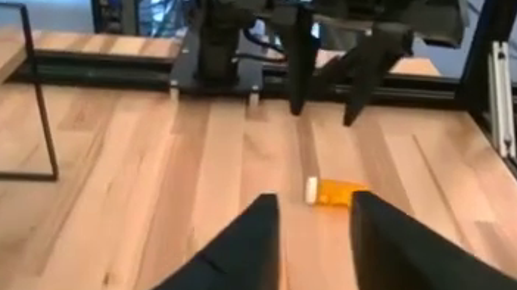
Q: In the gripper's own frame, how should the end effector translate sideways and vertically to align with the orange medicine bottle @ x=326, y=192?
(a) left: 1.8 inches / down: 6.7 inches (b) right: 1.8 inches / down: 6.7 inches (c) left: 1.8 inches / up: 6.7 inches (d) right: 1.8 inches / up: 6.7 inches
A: b
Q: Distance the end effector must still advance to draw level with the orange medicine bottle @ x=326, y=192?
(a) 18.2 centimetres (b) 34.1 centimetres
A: b
